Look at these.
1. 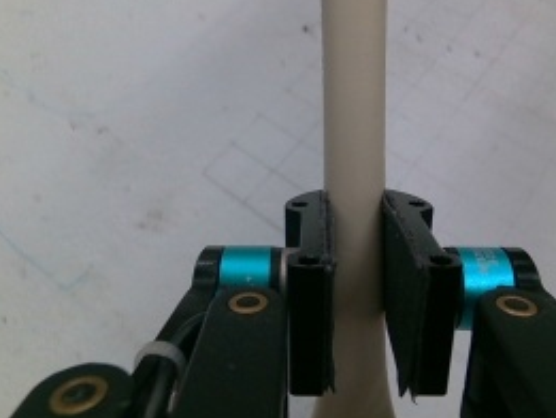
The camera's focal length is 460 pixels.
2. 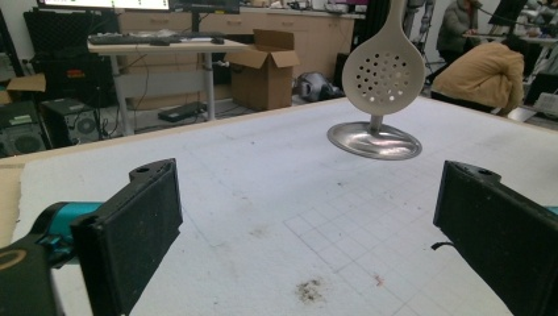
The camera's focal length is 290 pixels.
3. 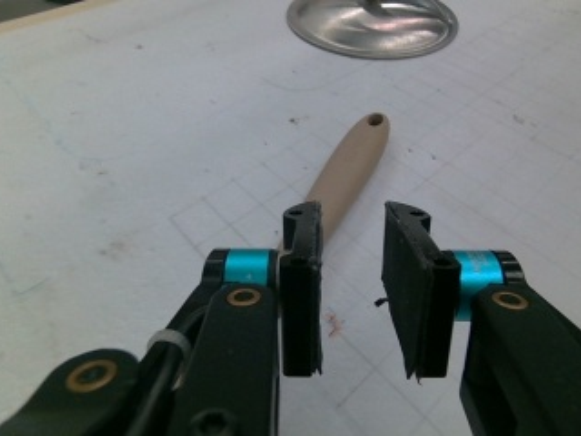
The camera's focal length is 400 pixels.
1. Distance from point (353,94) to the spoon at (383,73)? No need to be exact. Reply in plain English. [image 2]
The straight-line distance between the spoon at (383,73) and point (353,94) is 49 millimetres.
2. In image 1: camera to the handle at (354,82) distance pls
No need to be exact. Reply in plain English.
The range from the camera to the handle at (354,82) is 92 millimetres.
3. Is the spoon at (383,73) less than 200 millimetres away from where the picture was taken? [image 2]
No.
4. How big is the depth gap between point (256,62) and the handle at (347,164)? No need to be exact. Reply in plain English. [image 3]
Point (256,62) is farther from the camera than the handle at (347,164) by 93 millimetres.
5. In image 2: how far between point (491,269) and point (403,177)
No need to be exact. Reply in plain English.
The direct distance between point (491,269) and point (403,177) works out to 309 millimetres.
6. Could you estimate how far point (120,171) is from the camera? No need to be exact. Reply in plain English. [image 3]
The estimated depth of point (120,171) from the camera is 226 millimetres.
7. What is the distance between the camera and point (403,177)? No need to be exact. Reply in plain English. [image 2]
The image puts point (403,177) at a depth of 364 millimetres.
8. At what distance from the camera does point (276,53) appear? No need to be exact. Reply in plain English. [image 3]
The camera sees point (276,53) at a depth of 308 millimetres.
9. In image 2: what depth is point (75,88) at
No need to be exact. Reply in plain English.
Relative to the camera, point (75,88) sits at a depth of 2335 millimetres.
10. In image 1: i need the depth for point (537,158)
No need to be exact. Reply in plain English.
Along the camera's viewing axis, point (537,158) is 198 millimetres out.
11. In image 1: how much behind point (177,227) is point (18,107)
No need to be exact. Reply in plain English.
The difference in camera distance, point (18,107) minus point (177,227), is 36 millimetres.
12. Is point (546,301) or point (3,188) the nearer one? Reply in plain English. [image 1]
Between point (546,301) and point (3,188), the one that comes first in depth is point (546,301).
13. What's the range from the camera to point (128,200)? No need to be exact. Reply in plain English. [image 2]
Relative to the camera, point (128,200) sits at a depth of 62 millimetres.
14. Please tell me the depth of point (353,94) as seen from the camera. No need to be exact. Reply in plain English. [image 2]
The image puts point (353,94) at a depth of 411 millimetres.
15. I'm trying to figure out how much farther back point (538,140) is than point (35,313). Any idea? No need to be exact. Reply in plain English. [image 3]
Relative to point (35,313), point (538,140) is further back by 63 millimetres.
